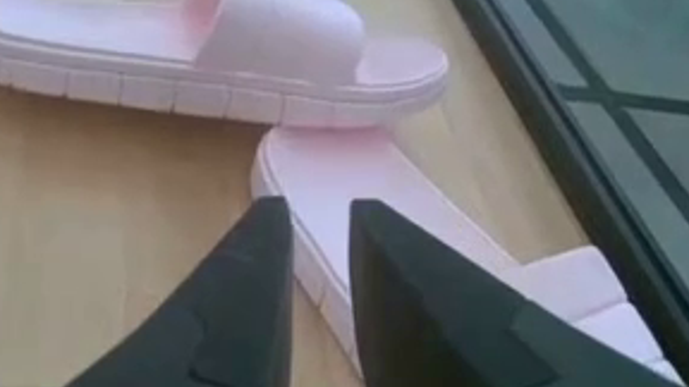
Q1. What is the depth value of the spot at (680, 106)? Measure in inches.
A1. It's 100.2in away.

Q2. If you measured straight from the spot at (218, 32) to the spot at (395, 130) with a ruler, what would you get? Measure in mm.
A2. The distance is about 142mm.

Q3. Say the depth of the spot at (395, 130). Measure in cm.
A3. Looks like 44.8cm.

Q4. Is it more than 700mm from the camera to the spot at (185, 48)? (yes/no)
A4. No.

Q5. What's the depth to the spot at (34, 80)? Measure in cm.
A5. Around 33.6cm.

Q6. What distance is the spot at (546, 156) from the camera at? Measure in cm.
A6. Approximately 47.1cm.

